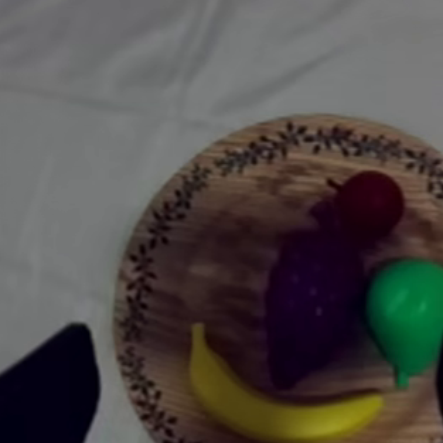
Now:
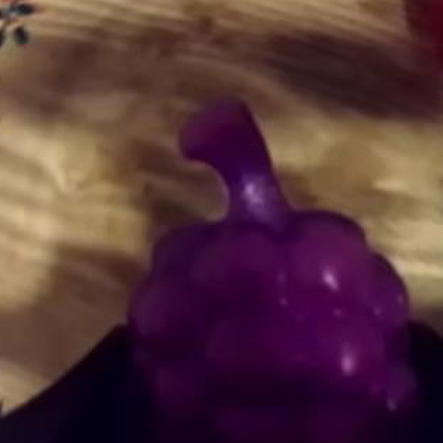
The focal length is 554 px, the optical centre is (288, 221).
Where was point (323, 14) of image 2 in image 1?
[298, 220]
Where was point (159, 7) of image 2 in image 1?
[226, 225]
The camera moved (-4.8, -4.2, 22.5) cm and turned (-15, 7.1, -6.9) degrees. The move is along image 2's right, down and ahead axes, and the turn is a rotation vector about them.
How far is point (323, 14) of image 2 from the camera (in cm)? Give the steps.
Match in image 1: (298, 220)
Lens distortion: too large to triangulate
Depth ≈ 17.1 cm
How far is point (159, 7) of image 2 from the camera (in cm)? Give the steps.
Match in image 1: (226, 225)
Lens distortion: too large to triangulate
Depth ≈ 17.0 cm
